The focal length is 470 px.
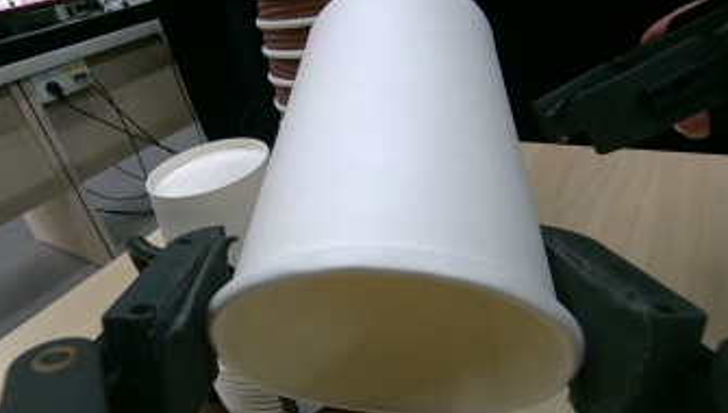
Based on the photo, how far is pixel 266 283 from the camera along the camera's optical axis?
60mm

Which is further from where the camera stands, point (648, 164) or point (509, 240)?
point (648, 164)

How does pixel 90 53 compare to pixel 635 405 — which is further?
pixel 90 53

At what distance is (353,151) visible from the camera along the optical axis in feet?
0.226

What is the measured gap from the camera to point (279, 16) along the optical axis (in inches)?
8.85

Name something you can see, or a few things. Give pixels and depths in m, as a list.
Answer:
- single white cup (400, 211): 0.060 m

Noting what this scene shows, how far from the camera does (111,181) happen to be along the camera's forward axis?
2155 mm

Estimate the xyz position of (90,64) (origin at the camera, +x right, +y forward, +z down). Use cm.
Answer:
(-85.2, 143.0, -44.3)

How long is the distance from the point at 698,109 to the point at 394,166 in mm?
145

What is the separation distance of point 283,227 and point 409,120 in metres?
0.025

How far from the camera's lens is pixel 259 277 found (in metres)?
0.060

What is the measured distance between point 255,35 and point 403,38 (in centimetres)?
132.7

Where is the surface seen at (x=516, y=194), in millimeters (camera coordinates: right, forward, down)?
(23, 73, -2)

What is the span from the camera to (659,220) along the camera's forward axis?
0.350 m

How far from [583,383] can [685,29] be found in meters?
0.201

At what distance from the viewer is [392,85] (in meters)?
0.078

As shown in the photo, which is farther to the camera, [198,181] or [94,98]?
[94,98]

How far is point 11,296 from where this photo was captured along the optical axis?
1.549 metres
